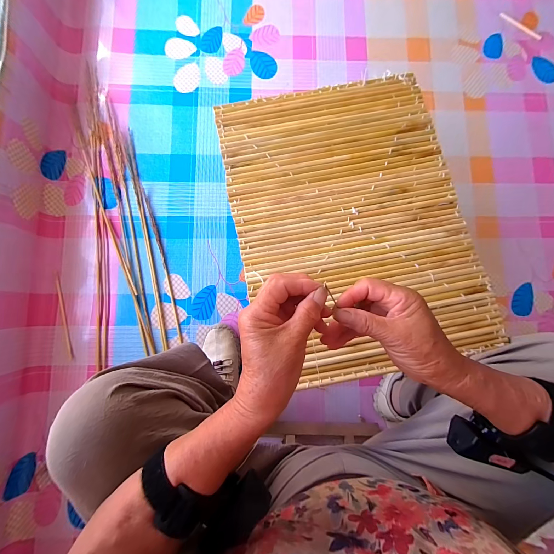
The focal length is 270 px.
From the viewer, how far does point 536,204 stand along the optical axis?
2.269 ft

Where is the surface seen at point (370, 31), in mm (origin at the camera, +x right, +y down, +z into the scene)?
(259, -683, 745)

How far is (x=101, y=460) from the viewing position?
23.5 cm

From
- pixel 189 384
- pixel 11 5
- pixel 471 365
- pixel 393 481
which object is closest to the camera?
pixel 471 365

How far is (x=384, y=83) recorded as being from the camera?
449 mm

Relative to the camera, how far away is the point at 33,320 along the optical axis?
0.632 meters

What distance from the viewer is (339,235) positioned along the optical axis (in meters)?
0.412

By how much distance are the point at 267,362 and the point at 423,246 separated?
1.077 feet

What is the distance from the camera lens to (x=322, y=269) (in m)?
0.401

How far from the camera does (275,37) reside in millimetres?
733

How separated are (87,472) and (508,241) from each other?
0.925 metres

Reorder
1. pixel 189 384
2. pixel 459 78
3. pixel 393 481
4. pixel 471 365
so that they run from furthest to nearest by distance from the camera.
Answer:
1. pixel 459 78
2. pixel 189 384
3. pixel 393 481
4. pixel 471 365

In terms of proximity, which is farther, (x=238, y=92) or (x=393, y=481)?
(x=238, y=92)

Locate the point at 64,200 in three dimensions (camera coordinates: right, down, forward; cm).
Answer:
(-53.7, -19.4, 67.7)

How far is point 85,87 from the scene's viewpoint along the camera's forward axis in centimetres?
68.8

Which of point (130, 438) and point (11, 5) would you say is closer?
point (130, 438)

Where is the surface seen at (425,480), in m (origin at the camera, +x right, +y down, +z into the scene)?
(0.177, 0.243, 0.319)

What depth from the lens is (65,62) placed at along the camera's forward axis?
27.34 inches

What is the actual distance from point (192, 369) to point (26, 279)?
47.9cm

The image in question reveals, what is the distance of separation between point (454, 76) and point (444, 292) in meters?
0.704

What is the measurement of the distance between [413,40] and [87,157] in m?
0.926

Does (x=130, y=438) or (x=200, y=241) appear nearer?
(x=130, y=438)

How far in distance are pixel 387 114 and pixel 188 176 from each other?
480mm
